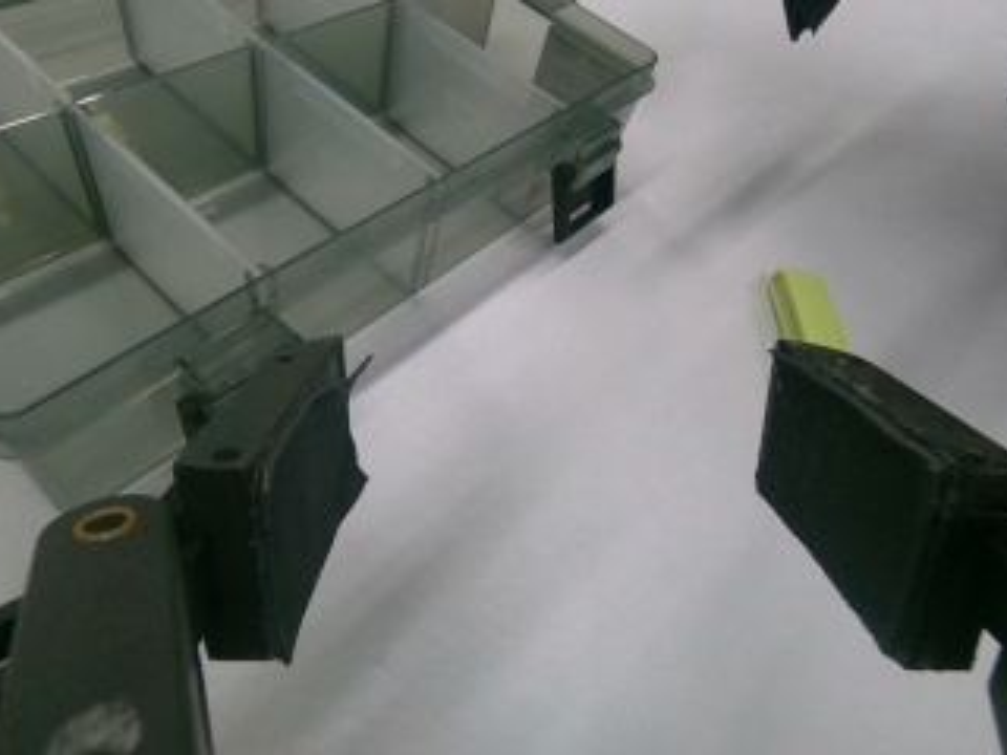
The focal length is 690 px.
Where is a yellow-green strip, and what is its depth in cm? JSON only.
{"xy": [804, 313], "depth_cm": 20.0}
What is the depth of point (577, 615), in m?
0.147
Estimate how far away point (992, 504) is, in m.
0.060
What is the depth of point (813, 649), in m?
0.154
